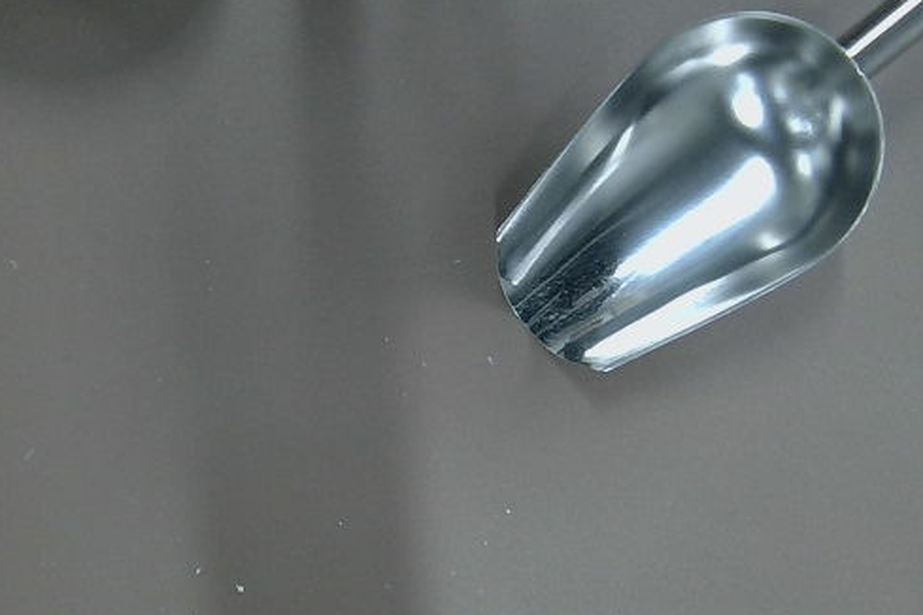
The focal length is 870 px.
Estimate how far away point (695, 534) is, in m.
0.354
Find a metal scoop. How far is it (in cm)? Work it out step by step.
Position in the image: (725, 168)
Endpoints: (694, 29), (867, 201)
Size in the image = sqrt((867 - 694)^2 + (201 - 29)^2) = 244 px
Physical size: about 8.8 cm
Distance = focal length * physical size / size in the image = 870 * 8.8 / 244 = 31.4 cm
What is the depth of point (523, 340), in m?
0.358
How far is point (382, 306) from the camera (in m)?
0.363
